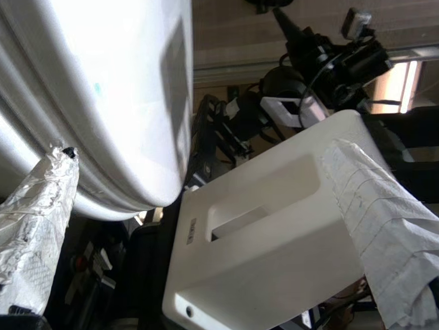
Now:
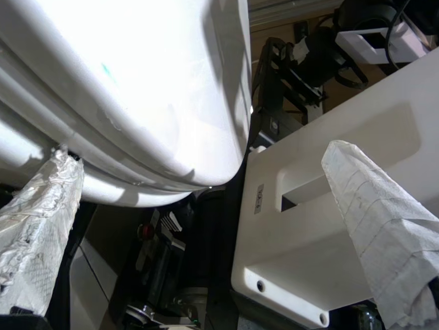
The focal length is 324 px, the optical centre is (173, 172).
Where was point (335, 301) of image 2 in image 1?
[253, 327]
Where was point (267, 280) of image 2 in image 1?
[195, 306]
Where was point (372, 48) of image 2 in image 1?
[288, 114]
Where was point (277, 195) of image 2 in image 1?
[207, 228]
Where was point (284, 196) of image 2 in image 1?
[213, 231]
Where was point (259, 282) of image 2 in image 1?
[188, 308]
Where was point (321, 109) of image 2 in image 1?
[247, 159]
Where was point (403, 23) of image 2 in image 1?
[311, 97]
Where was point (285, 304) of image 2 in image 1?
out of view
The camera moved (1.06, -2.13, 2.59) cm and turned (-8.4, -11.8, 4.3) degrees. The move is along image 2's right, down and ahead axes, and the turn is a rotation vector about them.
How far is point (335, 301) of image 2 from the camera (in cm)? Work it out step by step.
In image 1: (253, 327)
Lens distortion: small
Corrected for the turn = (253, 327) rotated by (8.4, 11.8, -4.3) degrees = (332, 273)
Parallax in y = 273 - 301 = -28 px
Pixels from centre = 273 - 172 = 101 px
Depth = (focal length · move down - pixels from centre · move ahead) / parallax = (324 · (-2.13) - 101 · 2.59) / (-28) = (-690.12 - 261.59) / (-28) = -951.71 / (-28) = 34.0 cm
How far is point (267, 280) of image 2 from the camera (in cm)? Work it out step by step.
In image 1: (195, 306)
Lens distortion: small
Corrected for the turn = (195, 306) rotated by (8.4, 11.8, -4.3) degrees = (270, 253)
Parallax in y = 253 - 280 = -27 px
Pixels from centre = 253 - 172 = 81 px
Depth = (focal length · move down - pixels from centre · move ahead) / parallax = (324 · (-2.13) - 81 · 2.59) / (-27) = (-690.12 - 209.79) / (-27) = -899.91 / (-27) = 33.3 cm
